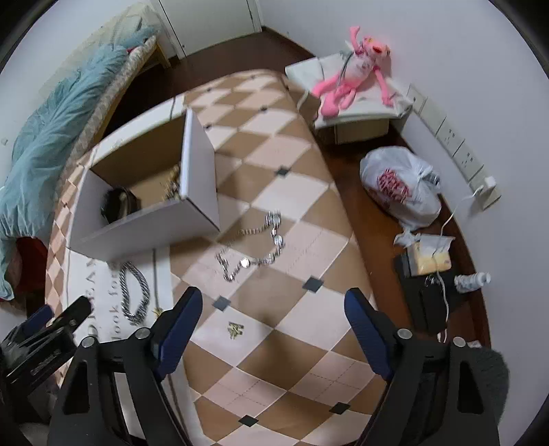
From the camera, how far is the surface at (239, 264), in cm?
19.2 cm
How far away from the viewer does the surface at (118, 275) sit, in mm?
211 mm
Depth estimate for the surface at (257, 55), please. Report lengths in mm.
1207 mm
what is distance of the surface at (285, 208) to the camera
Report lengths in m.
0.204 m
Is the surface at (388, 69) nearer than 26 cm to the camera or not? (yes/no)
No
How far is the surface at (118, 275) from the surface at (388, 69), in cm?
91.7 cm
